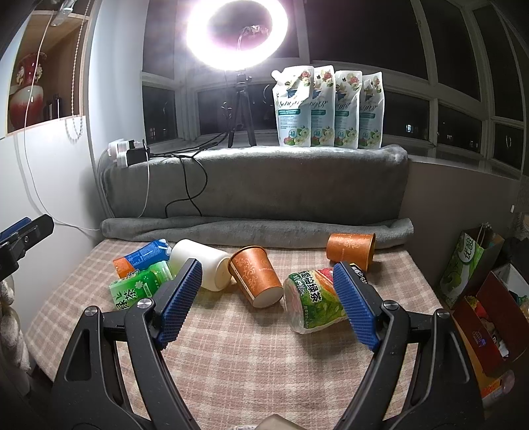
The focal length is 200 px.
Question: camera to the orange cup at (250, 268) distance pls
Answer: 28.5 centimetres

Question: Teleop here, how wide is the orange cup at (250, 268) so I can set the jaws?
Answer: 5.6 centimetres

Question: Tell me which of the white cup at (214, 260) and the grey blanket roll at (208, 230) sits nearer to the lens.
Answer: the white cup

